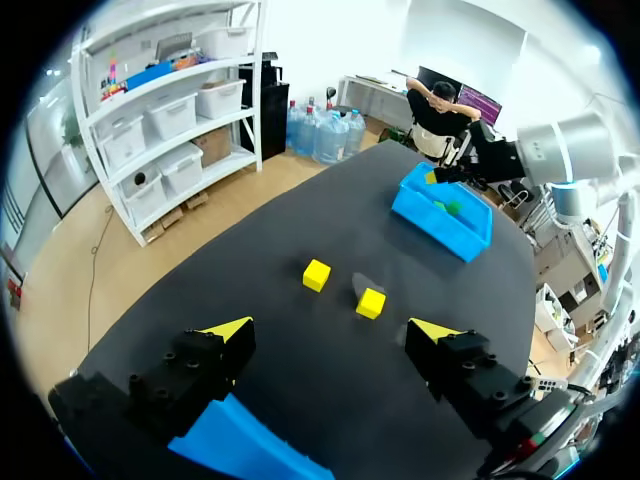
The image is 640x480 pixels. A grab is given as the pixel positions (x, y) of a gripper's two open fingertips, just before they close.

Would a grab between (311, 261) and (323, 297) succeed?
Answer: Yes

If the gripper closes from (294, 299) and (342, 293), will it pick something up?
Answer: No

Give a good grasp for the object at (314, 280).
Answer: [[301, 271], [331, 286]]

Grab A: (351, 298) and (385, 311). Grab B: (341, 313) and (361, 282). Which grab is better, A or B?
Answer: A

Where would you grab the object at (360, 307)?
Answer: [[352, 299], [384, 312]]

